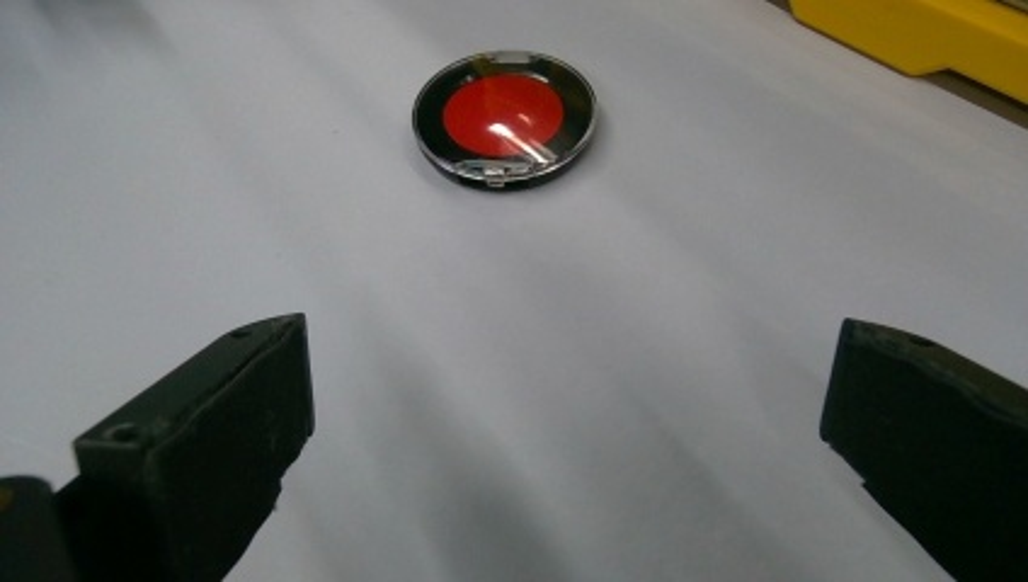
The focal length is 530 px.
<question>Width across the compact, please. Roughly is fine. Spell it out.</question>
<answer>Six centimetres.</answer>
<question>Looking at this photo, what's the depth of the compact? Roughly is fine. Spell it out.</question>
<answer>Eighteen centimetres.</answer>
